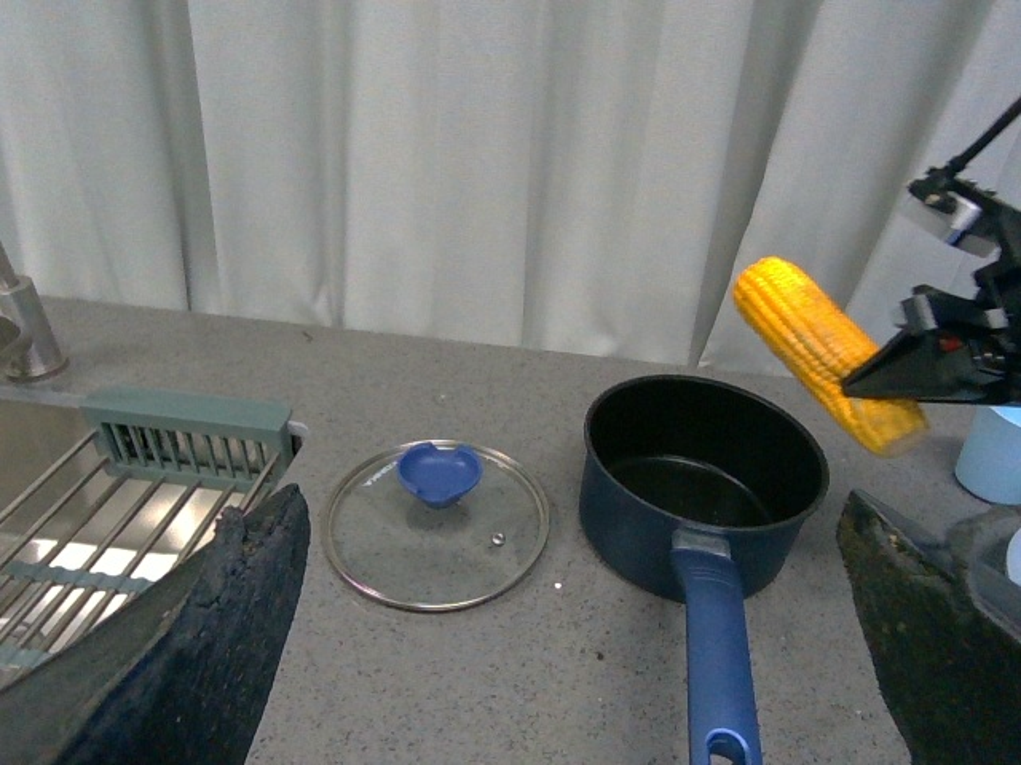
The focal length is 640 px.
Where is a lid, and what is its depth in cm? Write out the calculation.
Pixel: (437, 525)
Edge pixels: (326, 525), (547, 525)
Size in the image = 547 - 326 = 221 px
Physical size ≈ 16.8 cm
Distance = focal length · physical size / size in the image = 640 · 16.8 / 221 = 48.7 cm
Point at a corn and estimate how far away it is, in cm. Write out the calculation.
Pixel: (777, 298)
Edge pixels: (749, 266), (913, 445)
Size in the image = √((913 - 749)² + (445 - 266)²) = 243 px
Physical size ≈ 14.3 cm
Distance = focal length · physical size / size in the image = 640 · 14.3 / 243 = 37.7 cm
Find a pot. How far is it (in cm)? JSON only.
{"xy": [704, 478], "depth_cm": 54.2}
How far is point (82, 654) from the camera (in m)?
0.064
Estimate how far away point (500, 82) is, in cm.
56.7
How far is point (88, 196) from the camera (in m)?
0.675
